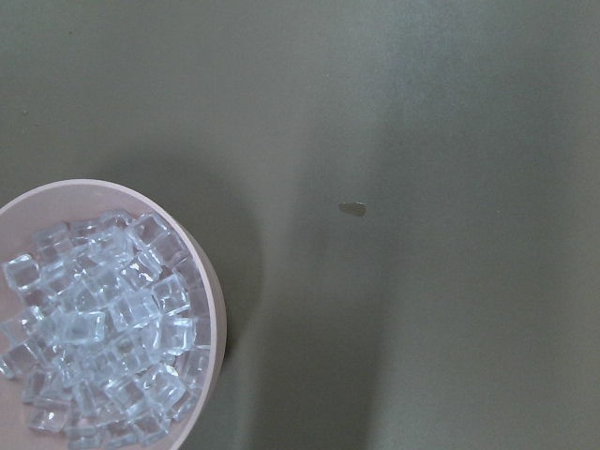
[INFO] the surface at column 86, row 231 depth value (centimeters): 33
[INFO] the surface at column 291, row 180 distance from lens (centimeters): 36
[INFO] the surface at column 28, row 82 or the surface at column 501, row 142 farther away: surface at column 28, row 82
